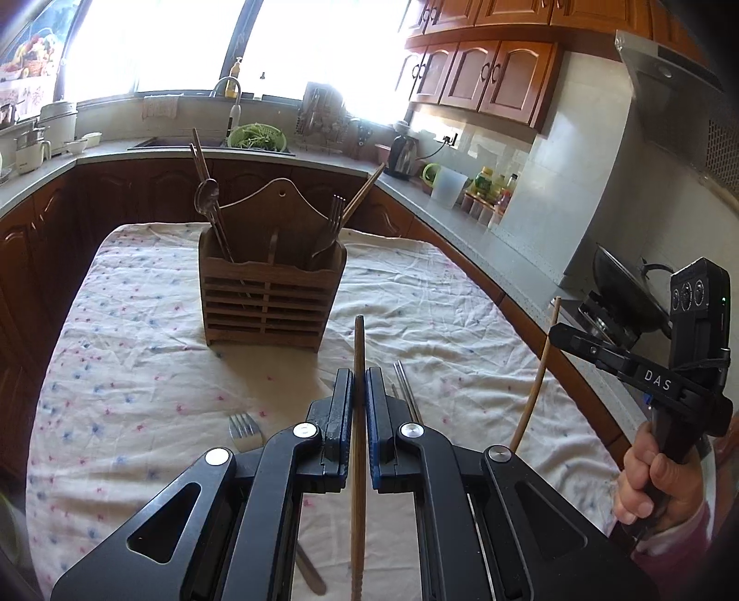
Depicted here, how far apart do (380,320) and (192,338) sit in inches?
10.73

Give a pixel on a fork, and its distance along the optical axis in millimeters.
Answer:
(245,432), 230 millimeters

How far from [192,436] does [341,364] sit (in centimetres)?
19.5

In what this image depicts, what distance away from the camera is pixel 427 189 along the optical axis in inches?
48.10

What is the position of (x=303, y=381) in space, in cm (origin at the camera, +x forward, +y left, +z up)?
(30.9, 5.9, -8.8)

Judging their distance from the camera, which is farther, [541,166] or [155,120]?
[155,120]

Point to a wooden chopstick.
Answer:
(359,342)

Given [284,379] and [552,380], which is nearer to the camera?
[284,379]

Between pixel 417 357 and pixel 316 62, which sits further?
pixel 316 62

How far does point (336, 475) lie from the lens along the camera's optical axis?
0.07m

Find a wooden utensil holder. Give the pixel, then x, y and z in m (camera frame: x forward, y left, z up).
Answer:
[270, 296], at (0.290, 0.088, 0.007)

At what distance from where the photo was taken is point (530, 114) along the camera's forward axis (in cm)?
71.7

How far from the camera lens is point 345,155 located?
1.55 meters

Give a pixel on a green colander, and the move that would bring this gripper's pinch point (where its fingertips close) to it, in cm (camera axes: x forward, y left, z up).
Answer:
[257,137], offset (107.5, 49.7, 86.8)

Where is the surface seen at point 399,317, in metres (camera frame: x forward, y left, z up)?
(0.463, -0.072, -0.023)

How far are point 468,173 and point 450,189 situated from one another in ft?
1.44

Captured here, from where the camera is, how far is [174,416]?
22.0cm

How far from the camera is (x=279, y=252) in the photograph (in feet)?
1.04

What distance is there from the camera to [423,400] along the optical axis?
334 millimetres

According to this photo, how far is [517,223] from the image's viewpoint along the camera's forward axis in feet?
3.00

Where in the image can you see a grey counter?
[462,222]

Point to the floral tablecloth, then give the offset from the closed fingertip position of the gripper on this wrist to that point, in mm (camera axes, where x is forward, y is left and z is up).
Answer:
(139, 352), offset (126, 249, -21)

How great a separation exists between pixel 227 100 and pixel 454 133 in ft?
4.45
